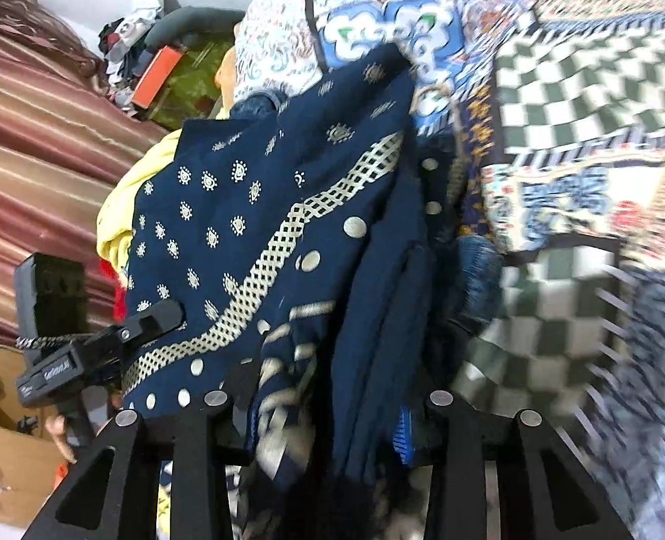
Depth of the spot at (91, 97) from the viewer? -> 106.1 centimetres or so.
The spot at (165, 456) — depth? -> That's 6.6 centimetres.
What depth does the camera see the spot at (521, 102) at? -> Maybe 10.6 centimetres.
